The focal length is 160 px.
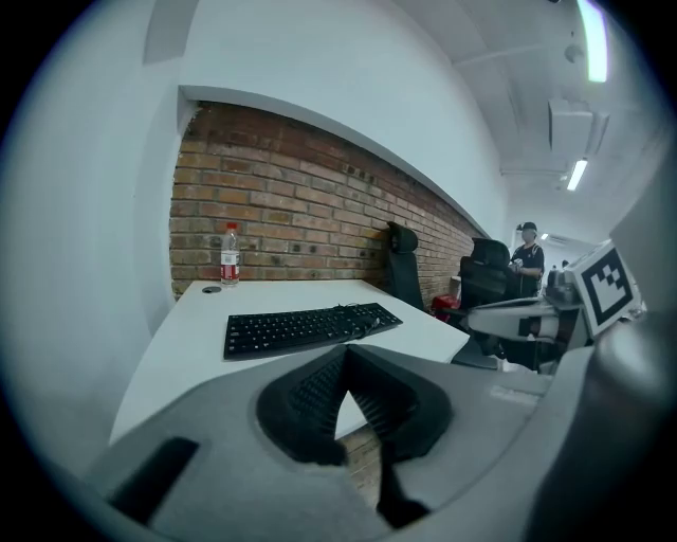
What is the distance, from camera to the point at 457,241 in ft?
5.09

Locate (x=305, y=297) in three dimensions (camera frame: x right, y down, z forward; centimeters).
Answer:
(-12.9, 10.1, 54.4)

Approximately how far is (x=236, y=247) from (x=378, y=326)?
512 mm

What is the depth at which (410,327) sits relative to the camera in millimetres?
442

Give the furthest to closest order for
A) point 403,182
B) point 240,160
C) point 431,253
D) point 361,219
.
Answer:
point 431,253 → point 403,182 → point 361,219 → point 240,160

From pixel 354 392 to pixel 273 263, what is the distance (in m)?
0.62

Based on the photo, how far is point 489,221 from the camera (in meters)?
1.80

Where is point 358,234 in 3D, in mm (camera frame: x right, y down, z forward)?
(82, -181, 822)

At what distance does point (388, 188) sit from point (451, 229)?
981 mm

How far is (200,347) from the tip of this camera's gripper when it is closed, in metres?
0.32

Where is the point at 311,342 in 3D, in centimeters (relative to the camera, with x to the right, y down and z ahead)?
(-6.2, 14.7, 30.0)

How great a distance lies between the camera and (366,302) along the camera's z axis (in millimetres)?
593

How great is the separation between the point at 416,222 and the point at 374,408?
1.18 m

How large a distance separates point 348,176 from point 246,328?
74.5 cm

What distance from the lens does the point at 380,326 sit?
39.6cm

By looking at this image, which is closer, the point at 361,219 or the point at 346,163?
the point at 346,163

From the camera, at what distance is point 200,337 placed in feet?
0.82

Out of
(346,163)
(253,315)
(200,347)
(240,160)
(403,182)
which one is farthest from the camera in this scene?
(403,182)

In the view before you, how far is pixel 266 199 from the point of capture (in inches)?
21.99

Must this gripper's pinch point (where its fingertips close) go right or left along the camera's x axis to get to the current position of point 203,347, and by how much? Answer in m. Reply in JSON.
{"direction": "left", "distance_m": 0.271}

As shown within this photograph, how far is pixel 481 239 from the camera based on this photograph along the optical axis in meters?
0.91

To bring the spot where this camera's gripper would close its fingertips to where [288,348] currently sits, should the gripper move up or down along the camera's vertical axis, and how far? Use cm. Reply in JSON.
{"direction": "down", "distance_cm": 9.6}

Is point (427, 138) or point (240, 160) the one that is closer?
point (240, 160)

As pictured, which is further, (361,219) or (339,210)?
(361,219)

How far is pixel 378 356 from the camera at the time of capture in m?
0.09

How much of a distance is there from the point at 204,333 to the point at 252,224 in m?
0.43

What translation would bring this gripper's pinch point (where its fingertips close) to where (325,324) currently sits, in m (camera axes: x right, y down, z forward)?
(-0.048, 0.076, 0.252)
